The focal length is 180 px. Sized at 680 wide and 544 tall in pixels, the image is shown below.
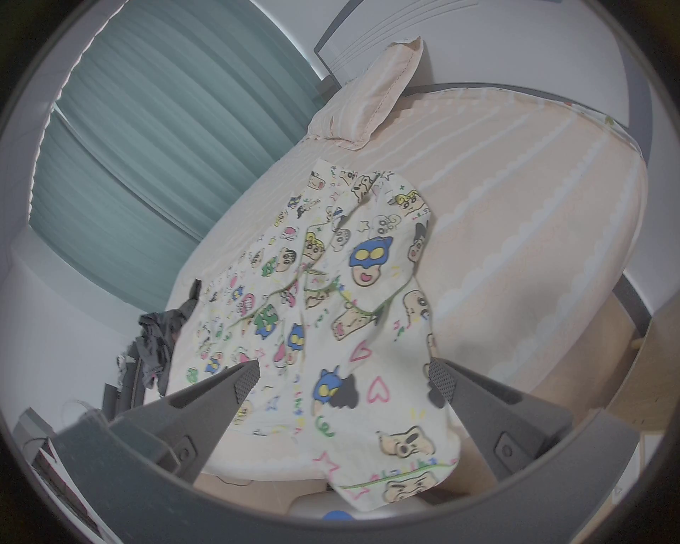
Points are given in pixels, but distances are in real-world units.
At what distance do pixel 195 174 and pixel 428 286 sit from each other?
1811 mm

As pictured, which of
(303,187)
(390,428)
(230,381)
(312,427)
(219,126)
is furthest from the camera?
(219,126)

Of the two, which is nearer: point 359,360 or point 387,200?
point 359,360

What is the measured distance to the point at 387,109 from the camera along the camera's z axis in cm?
41.4

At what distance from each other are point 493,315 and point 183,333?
82.8 cm

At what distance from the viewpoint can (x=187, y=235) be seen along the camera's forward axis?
1.430m

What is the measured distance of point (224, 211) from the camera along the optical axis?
4.744 feet

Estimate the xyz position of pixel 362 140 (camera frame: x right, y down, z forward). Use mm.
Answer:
(65, -367, 445)

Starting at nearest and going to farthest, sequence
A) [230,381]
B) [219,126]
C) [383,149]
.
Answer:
[230,381]
[383,149]
[219,126]

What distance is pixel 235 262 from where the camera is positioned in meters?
0.475

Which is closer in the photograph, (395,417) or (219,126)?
(395,417)

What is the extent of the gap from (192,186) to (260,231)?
1369 mm

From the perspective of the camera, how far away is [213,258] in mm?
722

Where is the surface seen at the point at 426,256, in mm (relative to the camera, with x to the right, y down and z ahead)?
(94, -16, 187)

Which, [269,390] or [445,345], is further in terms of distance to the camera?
[269,390]

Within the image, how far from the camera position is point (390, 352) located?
14.7 cm

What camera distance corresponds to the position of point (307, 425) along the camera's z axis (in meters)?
0.158

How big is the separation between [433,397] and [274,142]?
5.681ft

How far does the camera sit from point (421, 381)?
4.98 inches

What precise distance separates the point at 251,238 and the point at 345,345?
0.478 m

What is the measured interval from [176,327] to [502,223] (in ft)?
3.066

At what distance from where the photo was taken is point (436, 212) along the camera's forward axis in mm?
210

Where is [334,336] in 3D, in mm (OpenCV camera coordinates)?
(-5, 64, 177)
